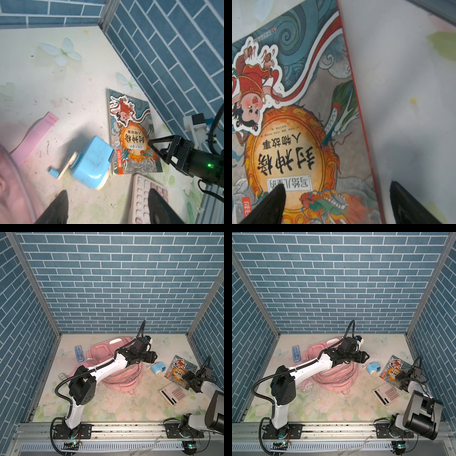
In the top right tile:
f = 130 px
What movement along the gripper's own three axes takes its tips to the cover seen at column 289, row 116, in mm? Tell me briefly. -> Head 48 mm to the left, 27 mm up and 60 mm forward.
